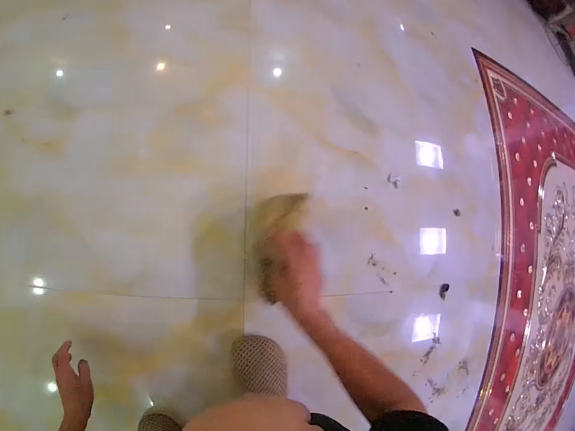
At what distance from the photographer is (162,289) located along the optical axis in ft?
1.716

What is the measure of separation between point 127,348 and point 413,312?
64.9 cm

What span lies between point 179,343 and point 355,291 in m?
0.378

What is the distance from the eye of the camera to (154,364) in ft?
1.611

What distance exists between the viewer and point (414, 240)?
677mm

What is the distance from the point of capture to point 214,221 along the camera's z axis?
0.549m

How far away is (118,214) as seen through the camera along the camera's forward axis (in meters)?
0.518

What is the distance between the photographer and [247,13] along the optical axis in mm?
608

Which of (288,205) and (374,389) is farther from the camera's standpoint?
(288,205)

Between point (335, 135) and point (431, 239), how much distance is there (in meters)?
0.341

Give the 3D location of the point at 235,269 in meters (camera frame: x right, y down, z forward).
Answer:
(-0.096, 0.101, 0.551)

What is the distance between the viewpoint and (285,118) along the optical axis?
0.620m

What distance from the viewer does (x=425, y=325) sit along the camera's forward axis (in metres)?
0.668

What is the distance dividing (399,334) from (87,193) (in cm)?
76.4

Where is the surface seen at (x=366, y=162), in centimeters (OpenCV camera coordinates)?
(18.0, -12.0, 65.9)

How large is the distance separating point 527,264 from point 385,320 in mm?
682

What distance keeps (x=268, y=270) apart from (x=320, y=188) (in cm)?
23.9

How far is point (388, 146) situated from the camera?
679 millimetres

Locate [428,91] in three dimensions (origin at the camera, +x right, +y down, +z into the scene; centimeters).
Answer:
(40.9, -34.7, 73.4)
